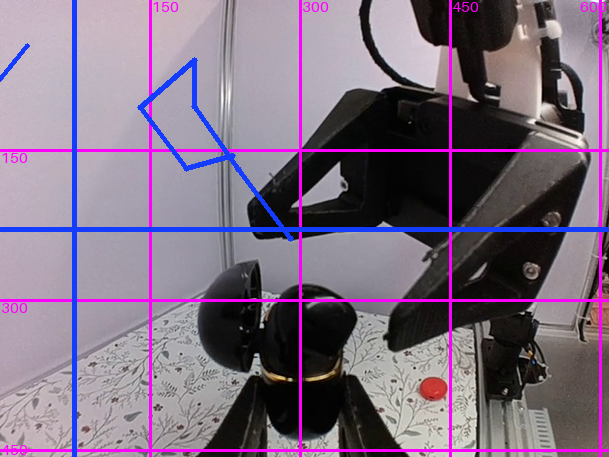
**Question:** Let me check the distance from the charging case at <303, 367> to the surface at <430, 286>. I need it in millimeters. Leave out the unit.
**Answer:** 35

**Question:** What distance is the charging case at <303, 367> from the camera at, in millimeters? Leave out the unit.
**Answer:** 68

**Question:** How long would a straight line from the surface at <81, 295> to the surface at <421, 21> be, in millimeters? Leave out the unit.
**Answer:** 702

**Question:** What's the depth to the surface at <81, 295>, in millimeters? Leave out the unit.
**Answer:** 547

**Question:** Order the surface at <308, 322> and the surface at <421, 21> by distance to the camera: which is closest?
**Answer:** surface at <308, 322>

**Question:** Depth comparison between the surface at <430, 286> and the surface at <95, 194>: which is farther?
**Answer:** surface at <95, 194>

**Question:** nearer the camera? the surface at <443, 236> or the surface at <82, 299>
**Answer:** surface at <443, 236>

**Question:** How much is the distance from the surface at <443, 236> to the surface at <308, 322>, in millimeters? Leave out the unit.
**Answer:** 91

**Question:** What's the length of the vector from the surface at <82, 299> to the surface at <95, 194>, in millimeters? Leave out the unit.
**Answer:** 217

